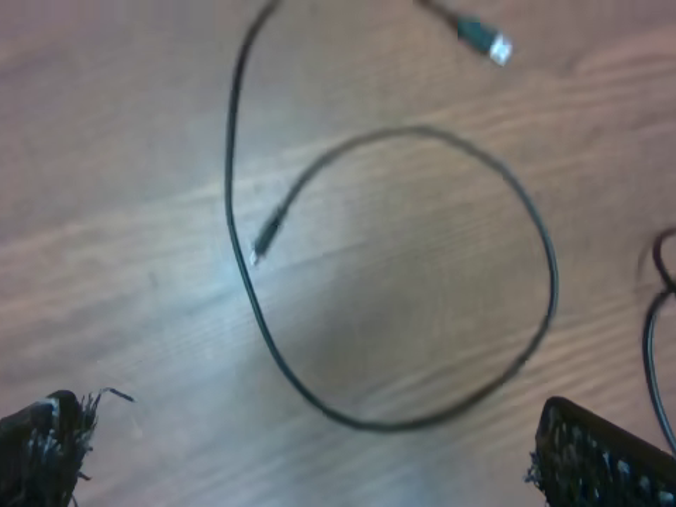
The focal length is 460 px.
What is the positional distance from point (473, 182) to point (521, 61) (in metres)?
0.095

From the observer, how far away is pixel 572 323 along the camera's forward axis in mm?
319

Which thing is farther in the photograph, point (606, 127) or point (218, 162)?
point (606, 127)

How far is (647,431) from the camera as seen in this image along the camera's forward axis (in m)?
0.320

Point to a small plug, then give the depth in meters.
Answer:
[479,34], 0.315 meters

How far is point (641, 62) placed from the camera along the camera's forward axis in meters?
0.336

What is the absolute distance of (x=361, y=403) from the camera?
0.302 meters

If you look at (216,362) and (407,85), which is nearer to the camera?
(216,362)

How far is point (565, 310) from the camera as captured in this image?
0.319m

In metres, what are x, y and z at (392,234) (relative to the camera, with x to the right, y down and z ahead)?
(0.036, -0.013, 0.310)

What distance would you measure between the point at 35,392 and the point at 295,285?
0.587 ft

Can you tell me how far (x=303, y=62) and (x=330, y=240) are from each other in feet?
0.405

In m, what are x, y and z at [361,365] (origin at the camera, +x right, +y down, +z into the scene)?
(0.015, 0.074, 0.303)

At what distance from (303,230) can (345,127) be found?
0.250 ft

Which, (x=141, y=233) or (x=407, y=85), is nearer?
(x=141, y=233)

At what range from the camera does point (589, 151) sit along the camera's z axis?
1.076 feet

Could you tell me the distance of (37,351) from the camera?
283 millimetres

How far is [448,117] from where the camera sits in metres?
0.319
